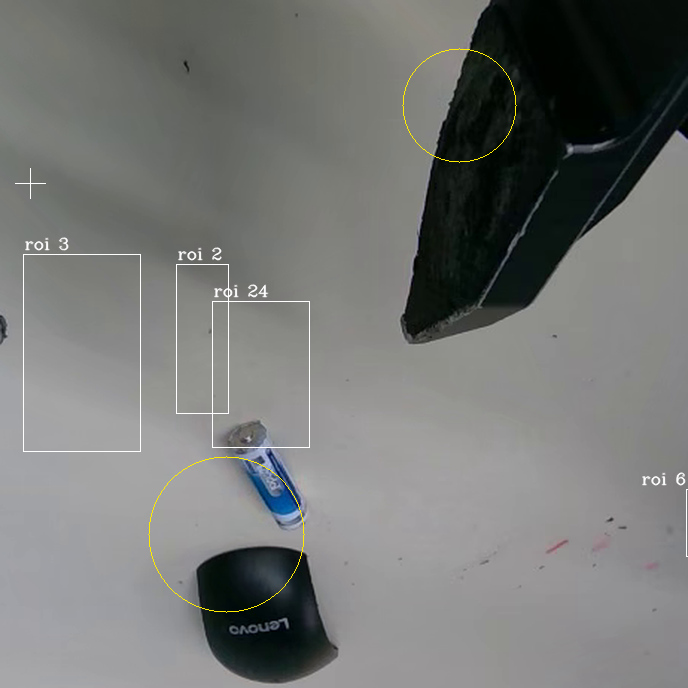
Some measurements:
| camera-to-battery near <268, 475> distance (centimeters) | 21 |
